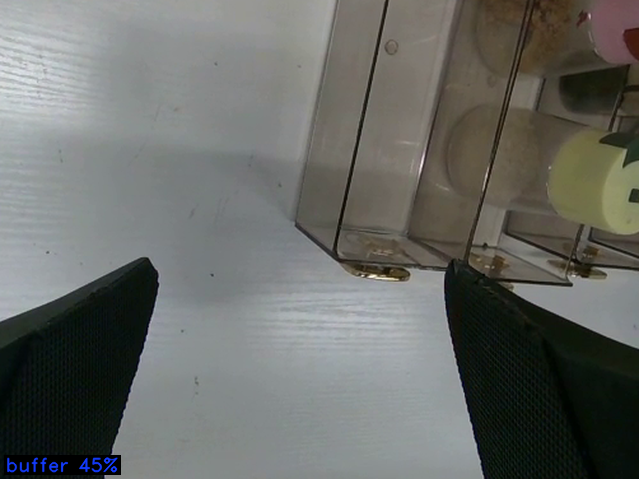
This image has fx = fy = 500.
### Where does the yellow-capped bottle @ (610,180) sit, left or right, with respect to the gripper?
Right.

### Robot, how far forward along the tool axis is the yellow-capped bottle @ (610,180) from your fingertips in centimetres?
~7.2 centimetres.

